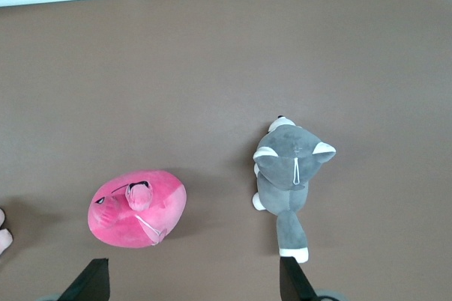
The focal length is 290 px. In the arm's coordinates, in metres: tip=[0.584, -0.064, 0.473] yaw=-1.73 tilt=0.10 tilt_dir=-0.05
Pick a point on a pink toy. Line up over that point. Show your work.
Pink toy: at (136, 208)
Going straight down, the gripper lands at: (209, 179)
Offset right in the image ≈ -0.113 m
Offset up in the image ≈ -0.026 m
Image right, in the arm's axes = (cos(yaw), sin(yaw)) = (cos(-1.73), sin(-1.73)) = (-0.159, -0.987)
Image up, in the arm's axes = (-sin(yaw), cos(yaw)) = (0.987, -0.159)
Move = offset right × image right + offset up × image up = -0.113 × (-0.159, -0.987) + (-0.026) × (0.987, -0.159) = (-0.008, 0.116) m
Goal = tip + move = (0.584, -0.064) + (-0.008, 0.116) = (0.576, 0.052) m
Distance to move = √((-0.008)² + 0.116²) = 0.116 m
Lined up before moving (within 0.02 m)? 0.116 ≥ 0.02, so no
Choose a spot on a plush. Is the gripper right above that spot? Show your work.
Plush: at (289, 156)
Going straight down, the gripper lands at: (209, 179)
Offset right in the image ≈ 0.136 m
Offset up in the image ≈ 0.053 m
Image right, in the arm's axes = (cos(yaw), sin(yaw)) = (cos(-1.73), sin(-1.73)) = (-0.159, -0.987)
Image up, in the arm's axes = (-sin(yaw), cos(yaw)) = (0.987, -0.159)
Move = offset right × image right + offset up × image up = 0.136 × (-0.159, -0.987) + 0.053 × (0.987, -0.159) = (0.031, -0.143) m
Goal = tip + move = (0.584, -0.064) + (0.031, -0.143) = (0.615, -0.207) m
Distance to move = √(0.031² + (-0.143)²) = 0.146 m
Lined up (within 0.02 m)? 0.146 ≥ 0.02, so no
